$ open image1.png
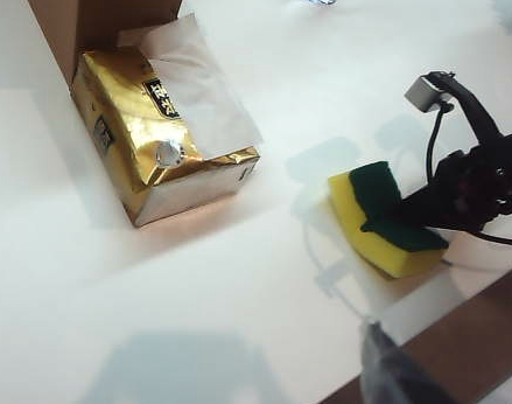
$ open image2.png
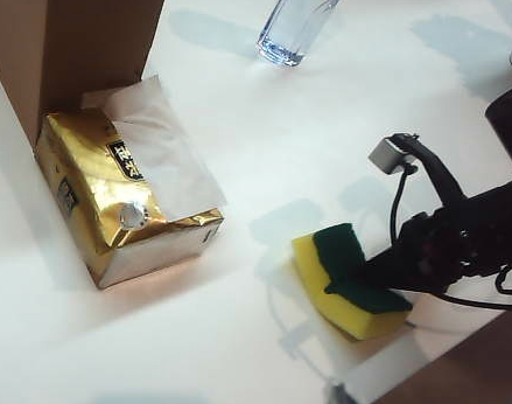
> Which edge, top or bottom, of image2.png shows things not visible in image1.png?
Top.
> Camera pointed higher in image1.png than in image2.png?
No.
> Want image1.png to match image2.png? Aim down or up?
Up.
